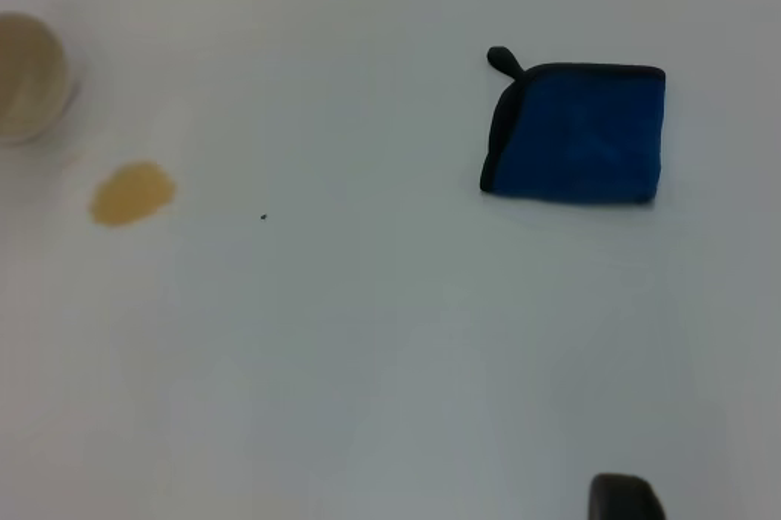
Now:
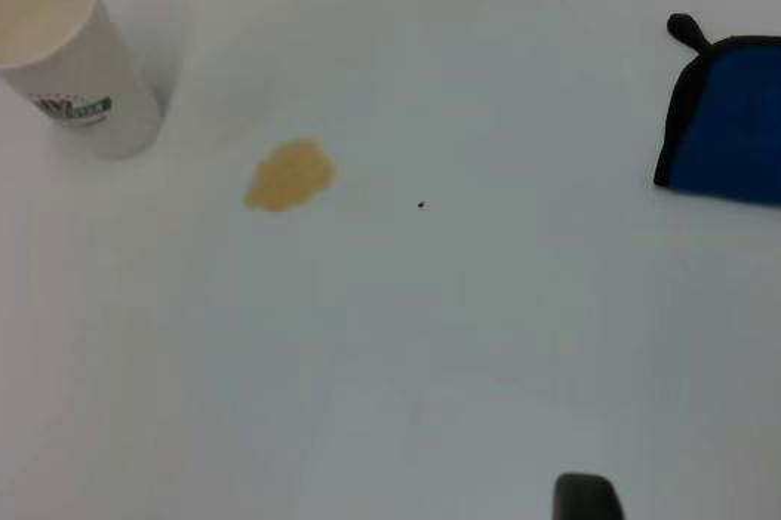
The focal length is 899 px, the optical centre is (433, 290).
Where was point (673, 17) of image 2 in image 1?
[492, 49]
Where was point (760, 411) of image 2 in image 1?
[580, 381]
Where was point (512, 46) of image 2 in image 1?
[347, 75]
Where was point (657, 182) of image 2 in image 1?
[482, 188]
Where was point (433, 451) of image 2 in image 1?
[277, 440]
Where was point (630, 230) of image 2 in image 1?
[460, 231]
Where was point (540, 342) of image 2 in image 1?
[379, 334]
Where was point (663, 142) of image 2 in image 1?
[486, 154]
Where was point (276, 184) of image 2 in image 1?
[118, 201]
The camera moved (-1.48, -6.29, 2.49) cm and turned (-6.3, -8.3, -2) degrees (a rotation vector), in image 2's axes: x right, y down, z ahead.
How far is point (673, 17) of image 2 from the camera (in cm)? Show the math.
In image 1: (492, 49)
Lens distortion: small
Corrected for the turn = (492, 49) rotated by (6.3, 8.3, 2) degrees = (641, -63)
Disparity in y = -63 − 17 = -80 px
Pixels from centre = -63 − 290 = -353 px
Depth = (focal length × move down − pixels from centre × move ahead) / disparity = (899 × (-6.29) − (-353) × 2.49) / (-80) = (-5654.71 − (-878.97)) / (-80) = -4775.74 / (-80) = 59.7 cm
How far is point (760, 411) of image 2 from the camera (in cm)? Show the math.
In image 1: (580, 381)
Lens distortion: small
Corrected for the turn = (580, 381) rotated by (6.3, 8.3, 2) degrees = (715, 291)
Disparity in y = 291 − 411 = -120 px
Pixels from centre = 291 − 290 = 1 px
Depth = (focal length × move down − pixels from centre × move ahead) / disparity = (899 × (-6.29) − 1 × 2.49) / (-120) = (-5654.71 − 2.49) / (-120) = -5657.2 / (-120) = 47.1 cm
